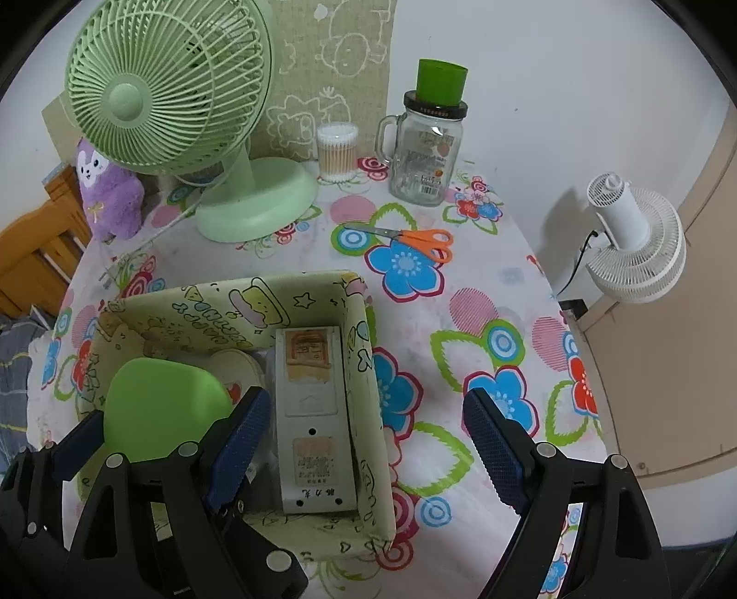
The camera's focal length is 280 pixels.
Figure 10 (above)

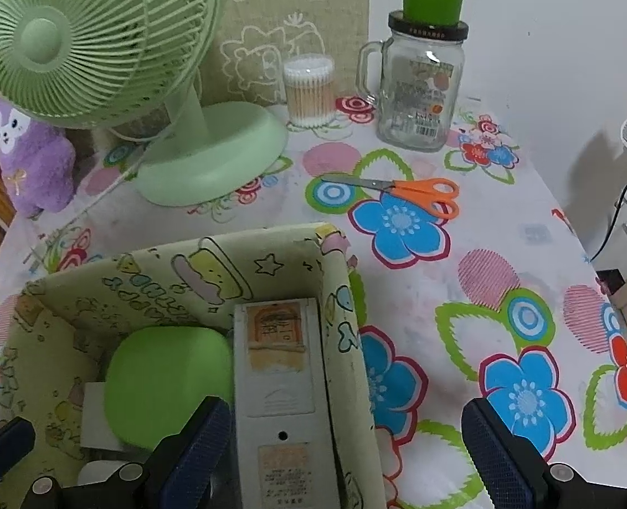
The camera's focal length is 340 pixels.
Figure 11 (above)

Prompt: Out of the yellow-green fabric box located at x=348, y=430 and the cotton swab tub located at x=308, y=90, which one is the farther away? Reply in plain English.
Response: The cotton swab tub is deeper.

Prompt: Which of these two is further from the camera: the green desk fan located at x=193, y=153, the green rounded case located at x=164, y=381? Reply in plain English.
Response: I'd go with the green desk fan.

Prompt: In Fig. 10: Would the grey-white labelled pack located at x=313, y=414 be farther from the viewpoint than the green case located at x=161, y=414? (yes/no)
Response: Yes.

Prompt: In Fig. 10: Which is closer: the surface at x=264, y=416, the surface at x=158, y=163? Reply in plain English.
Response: The closer one is the surface at x=264, y=416.

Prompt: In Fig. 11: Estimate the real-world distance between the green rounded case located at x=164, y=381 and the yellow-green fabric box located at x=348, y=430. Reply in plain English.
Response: I get 0.113 m.

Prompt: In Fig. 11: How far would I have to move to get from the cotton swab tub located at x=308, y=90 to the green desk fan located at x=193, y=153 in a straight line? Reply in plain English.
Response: It comes to 0.135 m.

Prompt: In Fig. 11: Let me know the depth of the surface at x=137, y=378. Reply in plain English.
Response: About 0.170 m.

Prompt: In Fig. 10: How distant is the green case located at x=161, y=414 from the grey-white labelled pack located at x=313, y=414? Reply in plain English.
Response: My estimate is 0.088 m.

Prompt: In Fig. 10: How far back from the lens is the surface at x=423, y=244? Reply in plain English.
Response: About 0.307 m.

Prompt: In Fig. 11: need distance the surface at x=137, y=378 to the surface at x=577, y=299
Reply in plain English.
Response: Around 0.327 m.

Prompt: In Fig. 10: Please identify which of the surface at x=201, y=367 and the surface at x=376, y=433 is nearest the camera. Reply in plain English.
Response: The surface at x=376, y=433, by the look of it.

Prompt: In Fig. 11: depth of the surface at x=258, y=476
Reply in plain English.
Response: That's 0.124 m.

